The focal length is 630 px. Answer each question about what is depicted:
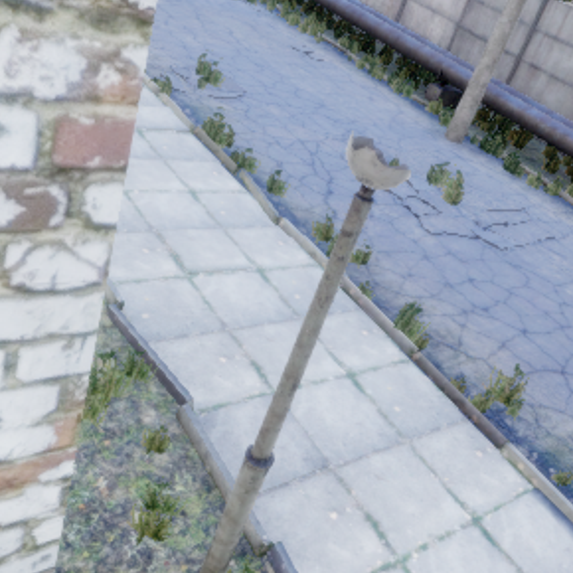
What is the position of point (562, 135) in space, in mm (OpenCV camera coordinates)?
(7061, -3845, 15726)

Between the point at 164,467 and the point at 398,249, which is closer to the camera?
the point at 164,467

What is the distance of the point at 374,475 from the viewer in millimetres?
5781

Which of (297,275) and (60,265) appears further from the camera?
(297,275)

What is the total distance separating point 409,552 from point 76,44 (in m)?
4.68

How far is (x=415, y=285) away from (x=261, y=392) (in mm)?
3684

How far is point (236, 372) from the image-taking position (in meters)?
6.41

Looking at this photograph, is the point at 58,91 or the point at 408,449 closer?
the point at 58,91

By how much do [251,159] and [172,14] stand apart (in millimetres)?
9522

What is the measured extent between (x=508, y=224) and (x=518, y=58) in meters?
9.95

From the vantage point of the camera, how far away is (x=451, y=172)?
13.1m

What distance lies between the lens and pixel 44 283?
7.86ft

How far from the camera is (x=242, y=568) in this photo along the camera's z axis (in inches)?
183

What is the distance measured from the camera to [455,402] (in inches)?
274

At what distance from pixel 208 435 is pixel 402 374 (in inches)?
102

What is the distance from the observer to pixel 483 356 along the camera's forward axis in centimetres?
803

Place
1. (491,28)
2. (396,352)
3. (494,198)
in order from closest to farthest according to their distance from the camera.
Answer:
(396,352) < (494,198) < (491,28)

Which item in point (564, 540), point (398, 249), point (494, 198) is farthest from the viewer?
point (494, 198)

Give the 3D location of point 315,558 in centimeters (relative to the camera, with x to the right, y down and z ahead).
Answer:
(24, 212, 488)

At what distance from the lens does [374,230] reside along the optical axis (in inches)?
403

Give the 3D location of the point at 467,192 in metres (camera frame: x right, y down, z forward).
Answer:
(3.87, -1.99, 13.21)

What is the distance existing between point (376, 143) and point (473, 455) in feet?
29.9

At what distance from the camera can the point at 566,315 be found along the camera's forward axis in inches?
385
